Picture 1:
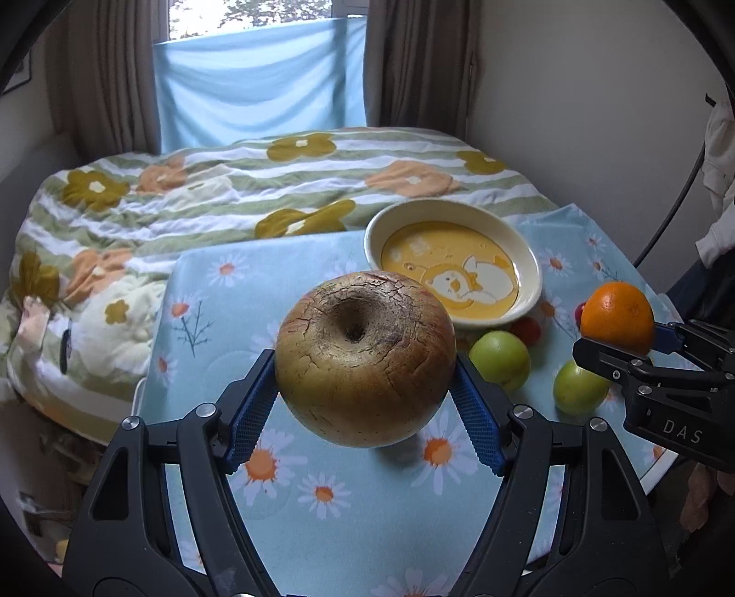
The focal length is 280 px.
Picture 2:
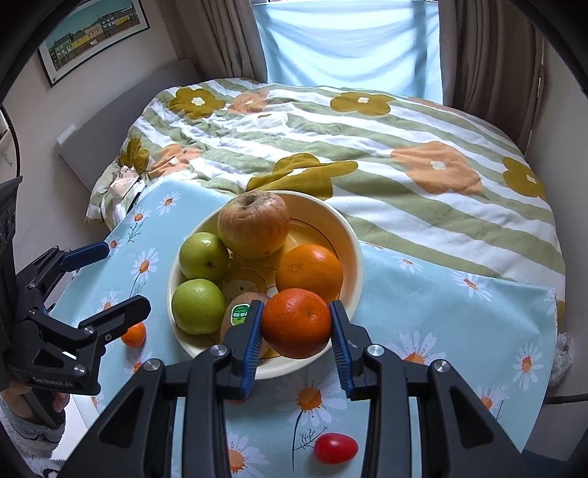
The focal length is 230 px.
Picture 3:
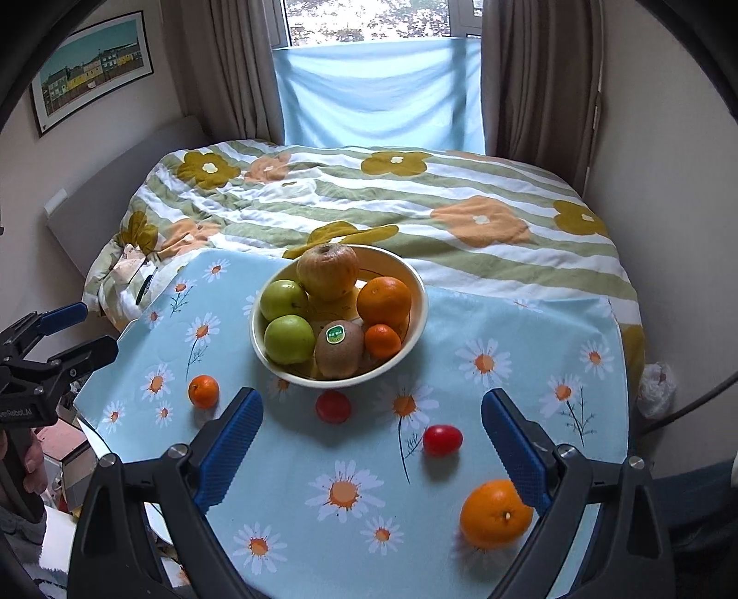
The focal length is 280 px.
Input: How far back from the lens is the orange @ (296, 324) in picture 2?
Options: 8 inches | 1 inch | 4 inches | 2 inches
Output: 4 inches
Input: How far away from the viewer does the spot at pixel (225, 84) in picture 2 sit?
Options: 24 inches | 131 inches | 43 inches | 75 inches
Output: 43 inches
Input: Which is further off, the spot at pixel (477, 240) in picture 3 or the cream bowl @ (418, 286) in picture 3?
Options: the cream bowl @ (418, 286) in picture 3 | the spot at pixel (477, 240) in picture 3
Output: the spot at pixel (477, 240) in picture 3
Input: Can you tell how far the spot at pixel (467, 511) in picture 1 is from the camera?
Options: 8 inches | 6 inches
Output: 6 inches
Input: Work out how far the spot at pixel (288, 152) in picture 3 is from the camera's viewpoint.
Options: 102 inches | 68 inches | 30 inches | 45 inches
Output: 45 inches
